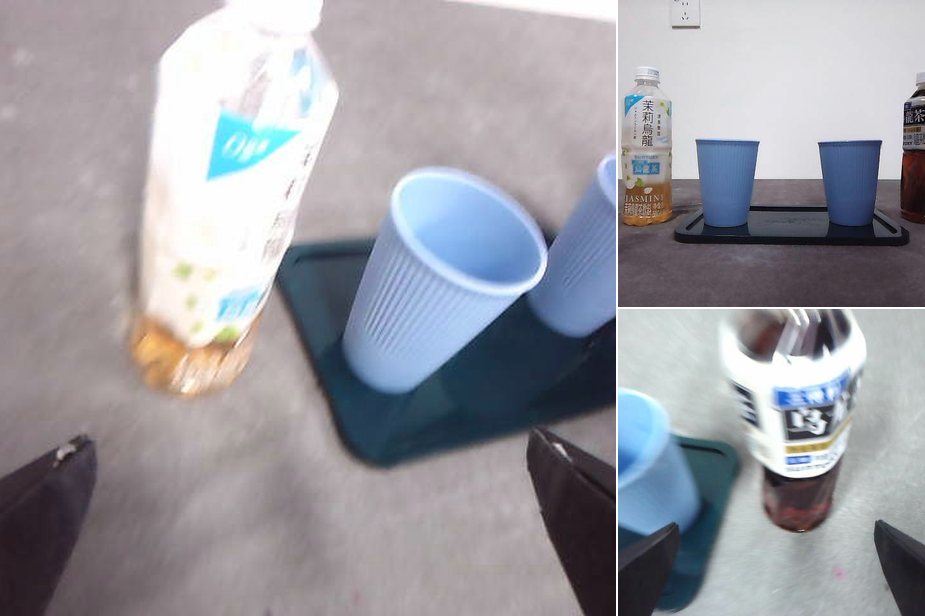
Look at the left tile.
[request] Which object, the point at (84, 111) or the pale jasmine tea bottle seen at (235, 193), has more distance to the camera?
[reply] The point at (84, 111).
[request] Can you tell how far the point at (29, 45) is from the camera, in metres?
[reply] 0.466 metres.
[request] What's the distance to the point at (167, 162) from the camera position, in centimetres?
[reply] 20.9 centimetres.
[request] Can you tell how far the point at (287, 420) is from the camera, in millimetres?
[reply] 319 millimetres.
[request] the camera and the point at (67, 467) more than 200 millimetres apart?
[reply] No.
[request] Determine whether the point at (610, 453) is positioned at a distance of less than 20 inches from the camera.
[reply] Yes.
